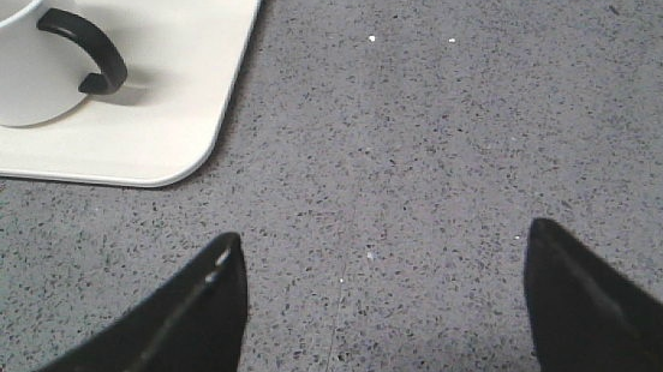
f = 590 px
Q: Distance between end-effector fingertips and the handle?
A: The fingertips are 11.9 in from the handle.
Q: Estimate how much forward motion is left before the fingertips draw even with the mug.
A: Something like 9.9 in.
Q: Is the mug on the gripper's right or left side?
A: Easy: left.
